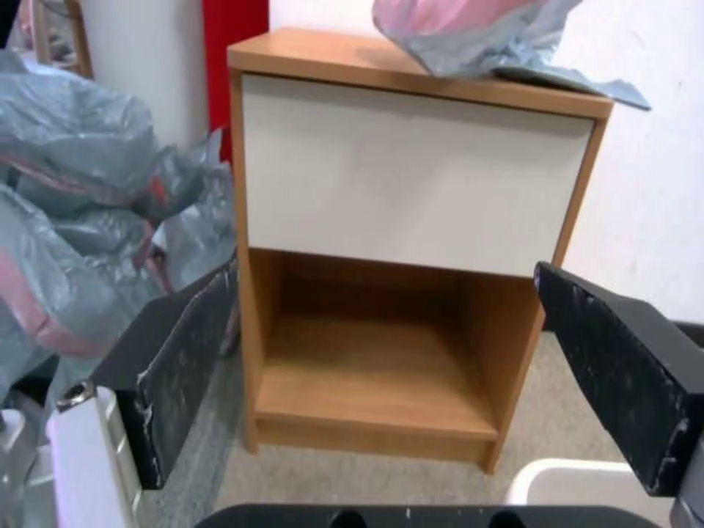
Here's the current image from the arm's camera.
How far from the camera would you say pixel (459, 92) is? (Unit: cm)
approx. 33.7 cm
Tell me how far into the scene pixel (284, 279) sits, measured from the camera. (Unit: cm)
approx. 75.7 cm
Pixel (366, 232): less than 30 cm from camera?
no
Depth reading at pixel (654, 166)? (Unit: cm)
approx. 73.3 cm
Depth of pixel (467, 103) from the viewer? (Unit: cm)
approx. 35.3 cm
Is it the case that pixel (598, 323) lies farther from the camera than pixel (23, 387)?
no
Judging from the image, how far is pixel (467, 103) from pixel (598, 323)? (Unit: cm)
approx. 29.6 cm
